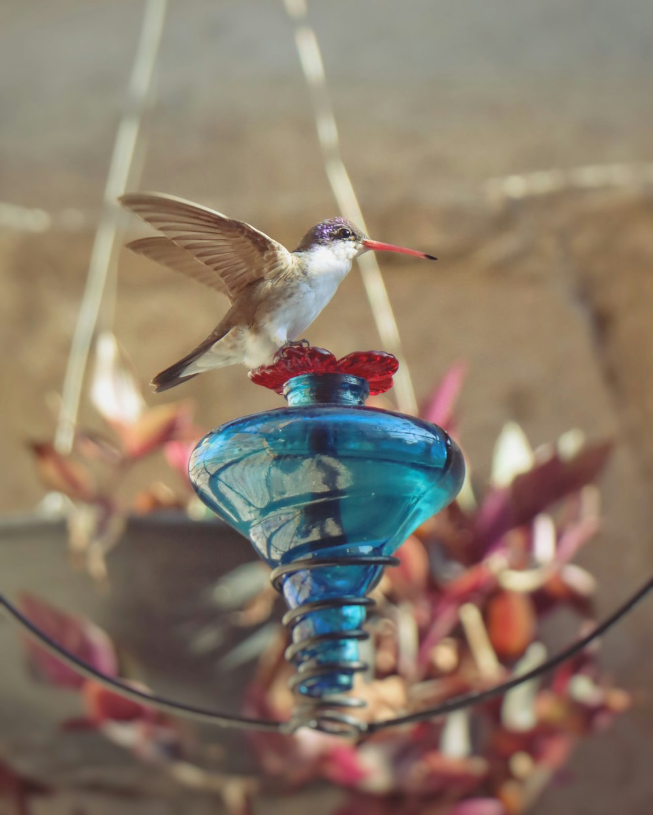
Say the depth of the red plastic flower located at 326,363. Answer in cm.
Answer:
46.5 cm
What's the camera depth reading for the metal spring located at 314,669? Answer in cm.
Answer:
46.1 cm
Camera-to-blue glass feeder located at 326,502 range? Answer in cm.
Answer:
44.3 cm
is the hummingbird located at 249,278 closer than 20 cm to the camera
Yes or no?
Answer:
no
